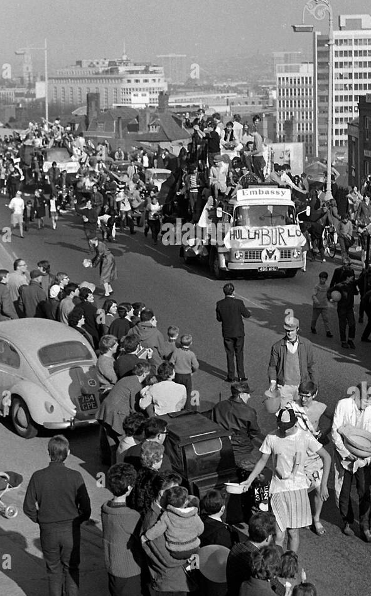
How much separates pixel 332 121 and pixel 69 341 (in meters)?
25.0

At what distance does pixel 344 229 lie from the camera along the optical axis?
89.3 feet

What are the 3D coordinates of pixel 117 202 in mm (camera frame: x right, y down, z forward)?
(-2199, -3056, 36385)

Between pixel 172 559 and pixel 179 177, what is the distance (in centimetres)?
2314

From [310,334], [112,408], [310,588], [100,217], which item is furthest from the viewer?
[100,217]

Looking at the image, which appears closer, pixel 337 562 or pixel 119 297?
pixel 337 562

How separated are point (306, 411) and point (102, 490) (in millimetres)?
2764

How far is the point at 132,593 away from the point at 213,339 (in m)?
11.8

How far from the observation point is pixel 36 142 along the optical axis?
5640 centimetres

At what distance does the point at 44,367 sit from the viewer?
14.5 metres

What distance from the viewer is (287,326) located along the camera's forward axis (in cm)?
1416

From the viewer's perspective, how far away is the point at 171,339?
15173 mm

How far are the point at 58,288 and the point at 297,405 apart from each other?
9597 millimetres

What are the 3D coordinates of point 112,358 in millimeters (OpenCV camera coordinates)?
(-923, 760, 14288)

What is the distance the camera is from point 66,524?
907 centimetres

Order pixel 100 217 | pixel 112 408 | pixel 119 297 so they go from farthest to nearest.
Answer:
pixel 100 217 > pixel 119 297 > pixel 112 408

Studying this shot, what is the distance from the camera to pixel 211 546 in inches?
335

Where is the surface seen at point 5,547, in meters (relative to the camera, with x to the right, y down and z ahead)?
(-1.71, 2.37, 10.88)

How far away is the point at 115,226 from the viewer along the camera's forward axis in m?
37.2

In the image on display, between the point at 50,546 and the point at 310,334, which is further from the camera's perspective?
the point at 310,334

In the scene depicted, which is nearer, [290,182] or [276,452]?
[276,452]

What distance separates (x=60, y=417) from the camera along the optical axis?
1428cm

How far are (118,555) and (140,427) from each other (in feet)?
7.48
